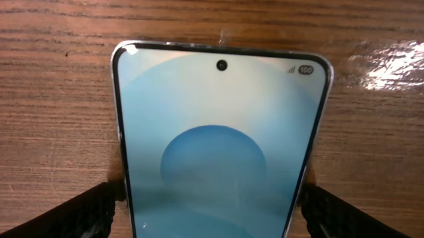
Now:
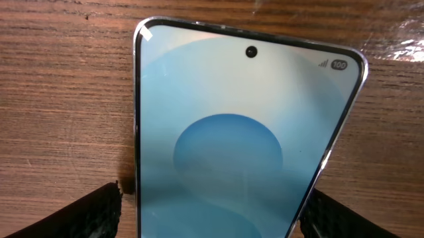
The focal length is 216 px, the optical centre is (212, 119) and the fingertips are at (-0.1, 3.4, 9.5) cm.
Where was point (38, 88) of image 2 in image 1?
[21, 118]
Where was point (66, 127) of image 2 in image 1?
[48, 153]
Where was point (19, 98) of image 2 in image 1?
[2, 127]
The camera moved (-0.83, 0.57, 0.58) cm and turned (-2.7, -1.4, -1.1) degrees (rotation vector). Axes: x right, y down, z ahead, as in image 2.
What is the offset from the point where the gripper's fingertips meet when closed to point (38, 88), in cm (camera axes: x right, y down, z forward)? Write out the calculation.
Match in image 1: (21, 118)
Lens distortion: small
Corrected for the turn = (21, 118) rotated by (2.7, 1.4, 1.1) degrees = (30, 104)
Shift in y = 104 - 88 = 16 px
Pixels from centre = 104 - 119 = -15 px
Depth = (focal length × move down - pixels from centre × move ahead) / shift = (216 × 0.57 - (-15) × 0.58) / 16 = (123.12 - (-8.7)) / 16 = 131.82 / 16 = 8.2 cm
Right of the camera = (x - centre x) × depth / focal length = (38 - 212) × 8.2 / 216 = -6.6 cm
Down from the camera = (y - centre y) × depth / focal length = (88 - 119) × 8.2 / 216 = -1.2 cm
Offset = (right, down, depth) - fingertips = (-6.6, -1.2, 8.2) - (-0.1, 3.4, 9.5) = (-6.5, -4.6, -1.3) cm
Between the fingers? no
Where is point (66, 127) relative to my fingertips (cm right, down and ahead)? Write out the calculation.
Match in image 1: (48, 153)
Lens distortion: small
Corrected for the turn = (48, 153) rotated by (2.7, 1.4, 1.1) degrees = (57, 139)
Shift in y = 139 - 127 = 12 px
Pixels from centre = 139 - 119 = 20 px
Depth = (focal length × move down - pixels from centre × move ahead) / shift = (216 × 0.57 - 20 × 0.58) / 12 = (123.12 - 11.6) / 12 = 111.52 / 12 = 9.3 cm
Right of the camera = (x - centre x) × depth / focal length = (66 - 212) × 9.3 / 216 = -6.3 cm
Down from the camera = (y - centre y) × depth / focal length = (127 - 119) × 9.3 / 216 = 0.3 cm
Offset = (right, down, depth) - fingertips = (-6.3, 0.3, 9.3) - (-0.1, 3.4, 9.5) = (-6.2, -3.1, -0.2) cm
Between the fingers? no
